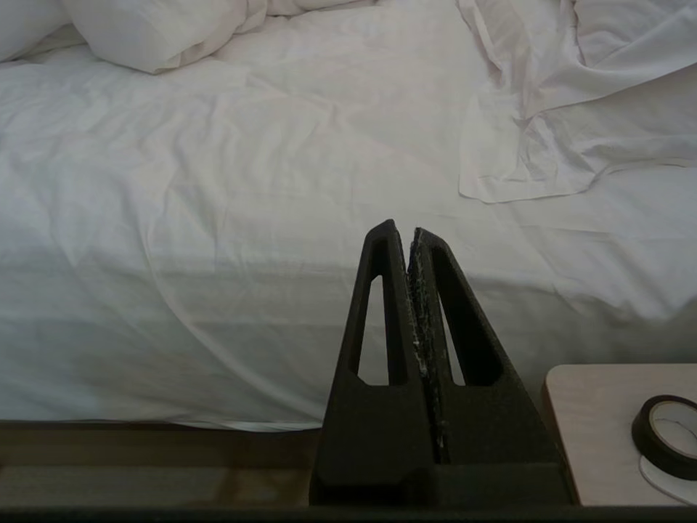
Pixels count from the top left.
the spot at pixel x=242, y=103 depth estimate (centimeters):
57.7
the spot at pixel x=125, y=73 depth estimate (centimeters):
67.2
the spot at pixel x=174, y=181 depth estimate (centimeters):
46.2
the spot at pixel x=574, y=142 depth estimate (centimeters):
42.1
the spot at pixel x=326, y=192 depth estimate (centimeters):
43.6
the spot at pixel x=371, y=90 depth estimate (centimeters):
59.5
